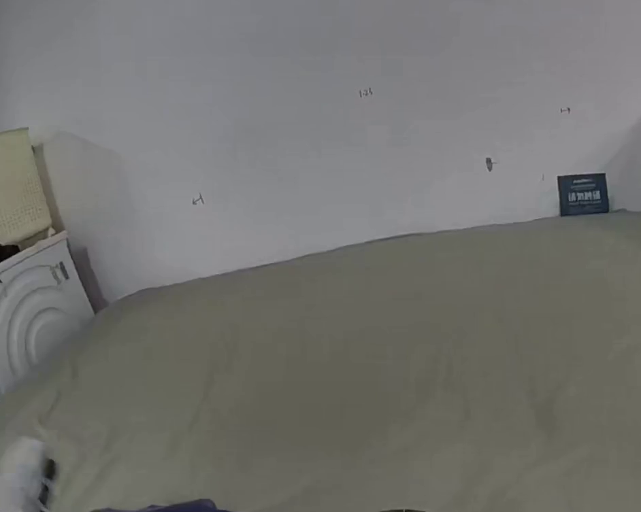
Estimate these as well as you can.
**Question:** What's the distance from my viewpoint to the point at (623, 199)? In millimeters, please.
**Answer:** 1048 millimeters.

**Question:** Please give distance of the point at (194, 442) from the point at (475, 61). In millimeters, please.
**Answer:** 1220 millimeters.

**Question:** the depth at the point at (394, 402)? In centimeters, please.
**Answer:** 41 centimeters.

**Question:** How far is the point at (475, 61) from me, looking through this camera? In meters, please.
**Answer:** 1.06 meters.

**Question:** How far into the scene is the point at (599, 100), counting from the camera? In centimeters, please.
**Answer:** 99 centimeters.

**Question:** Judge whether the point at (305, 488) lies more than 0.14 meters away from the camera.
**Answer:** Yes.

